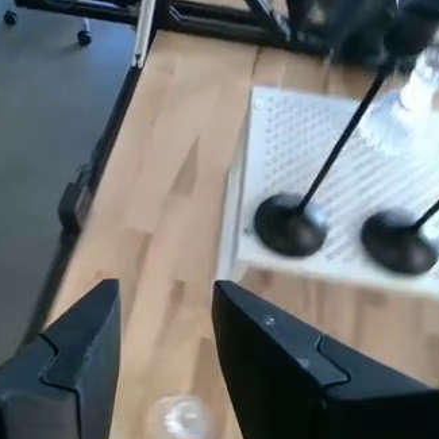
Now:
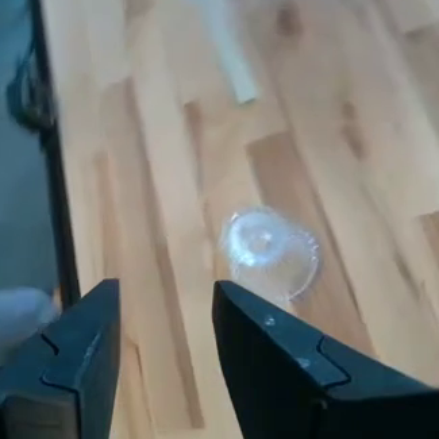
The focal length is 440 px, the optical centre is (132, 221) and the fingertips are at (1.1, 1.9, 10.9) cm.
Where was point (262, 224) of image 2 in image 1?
[192, 407]
